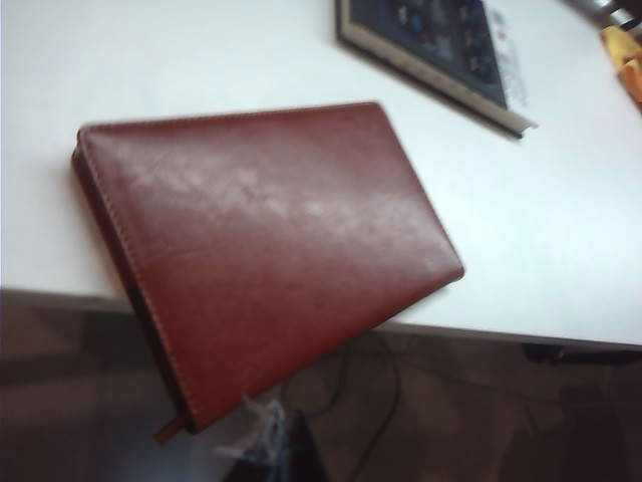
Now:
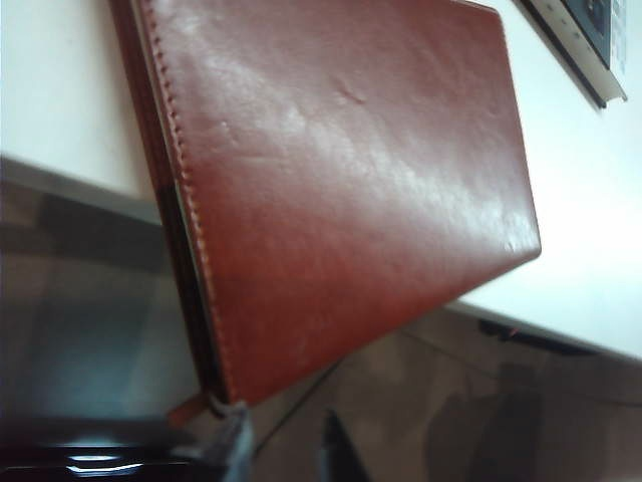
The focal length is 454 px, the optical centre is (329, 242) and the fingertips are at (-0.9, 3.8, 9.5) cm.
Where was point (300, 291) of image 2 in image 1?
[237, 336]
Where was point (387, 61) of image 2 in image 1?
[283, 164]
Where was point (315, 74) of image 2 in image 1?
[225, 188]
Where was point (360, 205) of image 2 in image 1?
[277, 267]
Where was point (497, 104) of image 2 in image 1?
[390, 169]
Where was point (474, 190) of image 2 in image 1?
[382, 235]
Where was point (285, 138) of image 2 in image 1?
[208, 235]
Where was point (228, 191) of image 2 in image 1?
[170, 279]
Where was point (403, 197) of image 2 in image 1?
[314, 254]
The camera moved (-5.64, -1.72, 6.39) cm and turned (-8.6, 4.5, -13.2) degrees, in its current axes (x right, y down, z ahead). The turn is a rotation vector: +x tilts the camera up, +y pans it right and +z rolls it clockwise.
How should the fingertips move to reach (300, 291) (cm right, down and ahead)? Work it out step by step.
Same point in image 1: (237, 336)
Lens distortion: small
Corrected for the turn = (237, 336) rotated by (8.6, -4.5, 13.2) degrees = (190, 241)
Shift in x = 190 − 300 = -110 px
Pixels from centre = 190 − 329 = -139 px
Depth = (focal length × move right − pixels from centre × move ahead) ÷ shift = (454 × (-5.64) − (-139) × 6.39) ÷ (-110) = (-2560.56 − (-888.21)) ÷ (-110) = -1672.35 ÷ (-110) = 15.2 cm
Right of the camera = (x − centre x) × depth ÷ focal length = (300 − 329) × 15.2 ÷ 454 = -1.0 cm
Down from the camera = (y − centre y) × depth ÷ focal length = (291 − 242) × 15.2 ÷ 454 = 1.6 cm
From the fingertips = (right, down, depth) − fingertips = (-1.0, 1.6, 15.2) − (-0.9, 3.8, 9.5) = (-0.1, -2.2, 5.7) cm
Between the fingers? no
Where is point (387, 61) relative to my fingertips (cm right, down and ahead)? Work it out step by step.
Same point in image 1: (283, 164)
Lens distortion: small
Corrected for the turn = (283, 164) rotated by (8.6, -4.5, 13.2) degrees = (272, 78)
Shift in x = 272 − 387 = -115 px
Pixels from centre = 272 − 329 = -57 px
Depth = (focal length × move right − pixels from centre × move ahead) ÷ shift = (454 × (-5.64) − (-57) × 6.39) ÷ (-115) = (-2560.56 − (-364.23)) ÷ (-115) = -2196.33 ÷ (-115) = 19.1 cm
Right of the camera = (x − centre x) × depth ÷ focal length = (387 − 329) × 19.1 ÷ 454 = 2.4 cm
Down from the camera = (y − centre y) × depth ÷ focal length = (61 − 242) × 19.1 ÷ 454 = -7.6 cm
From the fingertips = (right, down, depth) − fingertips = (2.4, -7.6, 19.1) − (-0.9, 3.8, 9.5) = (3.3, -11.4, 9.6) cm
Between the fingers? no
